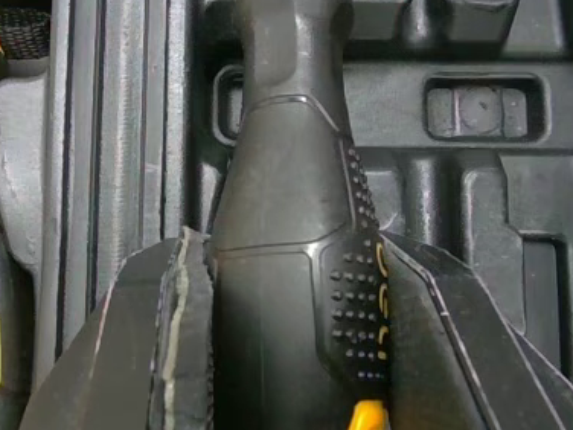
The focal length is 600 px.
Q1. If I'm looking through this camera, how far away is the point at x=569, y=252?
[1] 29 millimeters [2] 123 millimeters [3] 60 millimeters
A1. 2

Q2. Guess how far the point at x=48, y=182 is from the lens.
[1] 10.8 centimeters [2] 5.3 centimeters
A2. 1

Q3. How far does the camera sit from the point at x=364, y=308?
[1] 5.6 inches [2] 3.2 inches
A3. 2

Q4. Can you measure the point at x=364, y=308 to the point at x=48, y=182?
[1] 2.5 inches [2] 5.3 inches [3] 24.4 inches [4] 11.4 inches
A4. 1

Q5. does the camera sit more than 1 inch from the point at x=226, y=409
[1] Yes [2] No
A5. 1

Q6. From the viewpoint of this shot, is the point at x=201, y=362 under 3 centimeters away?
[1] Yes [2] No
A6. 2

